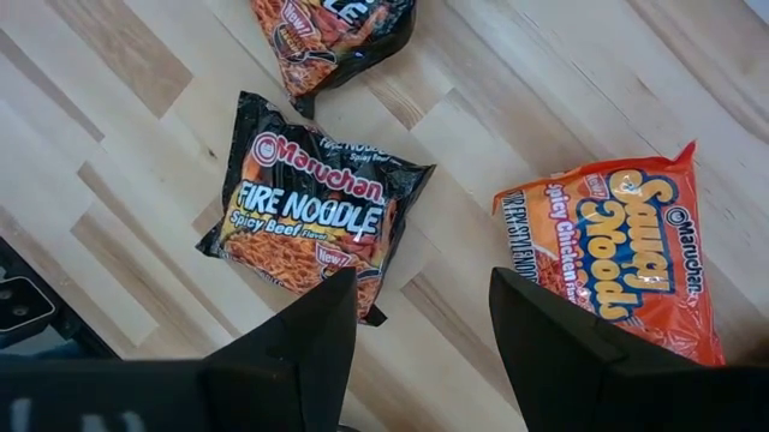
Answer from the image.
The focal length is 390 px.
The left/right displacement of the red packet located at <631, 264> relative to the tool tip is 5.1 inches to the right.
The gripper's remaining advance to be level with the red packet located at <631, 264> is 4.1 inches.
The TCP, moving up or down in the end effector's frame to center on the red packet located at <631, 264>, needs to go 1.8 inches down.
